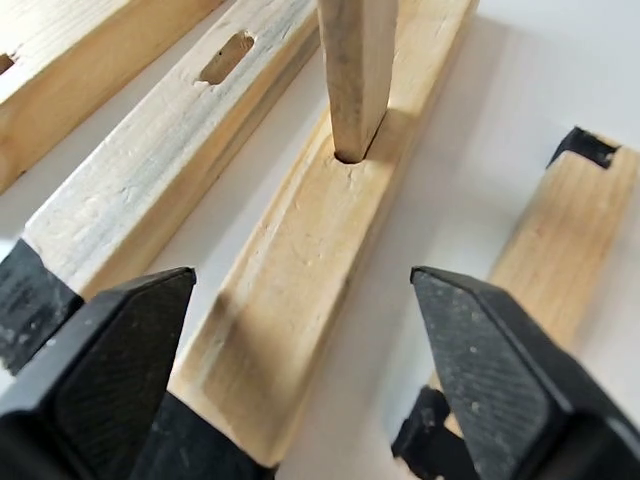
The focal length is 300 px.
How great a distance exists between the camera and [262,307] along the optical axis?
0.306 ft

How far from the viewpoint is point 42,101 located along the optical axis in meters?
0.13

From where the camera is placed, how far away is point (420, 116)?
0.391 ft

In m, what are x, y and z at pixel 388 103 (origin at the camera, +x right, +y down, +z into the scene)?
(0.030, -0.061, 0.121)

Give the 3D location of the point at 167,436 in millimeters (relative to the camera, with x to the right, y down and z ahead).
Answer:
(-40, 50, 84)

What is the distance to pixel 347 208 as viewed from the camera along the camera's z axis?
0.340ft

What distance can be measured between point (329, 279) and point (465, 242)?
5.8cm

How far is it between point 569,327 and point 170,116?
0.526 feet

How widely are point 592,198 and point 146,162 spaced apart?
163mm

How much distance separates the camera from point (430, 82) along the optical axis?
4.94 inches

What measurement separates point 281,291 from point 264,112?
0.09m

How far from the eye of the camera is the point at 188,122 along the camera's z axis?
0.401 feet

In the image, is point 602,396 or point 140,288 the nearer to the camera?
point 602,396

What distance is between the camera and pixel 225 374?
8.7cm

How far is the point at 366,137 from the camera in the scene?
0.348ft

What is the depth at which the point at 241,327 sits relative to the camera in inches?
3.60

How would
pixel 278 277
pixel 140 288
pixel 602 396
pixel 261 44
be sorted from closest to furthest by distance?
pixel 602 396, pixel 140 288, pixel 278 277, pixel 261 44

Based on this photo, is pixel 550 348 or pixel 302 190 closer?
pixel 550 348

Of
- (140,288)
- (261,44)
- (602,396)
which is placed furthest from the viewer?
(261,44)

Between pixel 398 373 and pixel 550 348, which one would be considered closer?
pixel 550 348

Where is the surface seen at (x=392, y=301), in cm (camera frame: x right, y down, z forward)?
(2.9, 1.6, 10.8)

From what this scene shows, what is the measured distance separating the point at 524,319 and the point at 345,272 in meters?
0.05

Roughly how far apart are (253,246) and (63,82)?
4.89 inches
